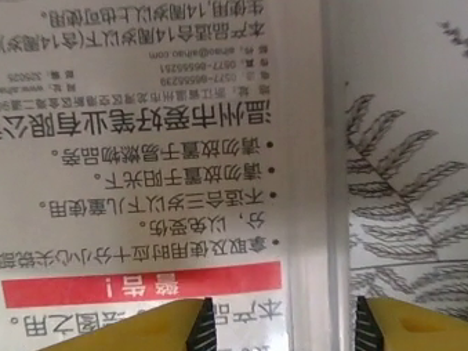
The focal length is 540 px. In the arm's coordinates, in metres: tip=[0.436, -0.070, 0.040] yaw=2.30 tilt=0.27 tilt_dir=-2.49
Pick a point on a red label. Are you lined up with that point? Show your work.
Red label: pixel (153, 286)
Going straight down, the gripper lands at: (284, 270)
Offset right in the image ≈ -0.027 m
Offset up in the image ≈ -0.004 m
Image right, in the arm's axes = (cos(yaw), sin(yaw)) = (cos(2.30), sin(2.30)) = (-0.666, 0.746)
Image up, in the arm's axes = (-sin(yaw), cos(yaw)) = (-0.746, -0.666)
Move = offset right · image right + offset up · image up = -0.027 · (-0.666, 0.746) + (-0.004) · (-0.746, -0.666) = (0.021, -0.017) m
Goal = tip + move = (0.436, -0.070) + (0.021, -0.017) = (0.457, -0.087) m
Length of the move = √(0.021² + (-0.017)²) = 0.027 m
Lined up (within 0.02 m)? 0.027 ≥ 0.02, so no
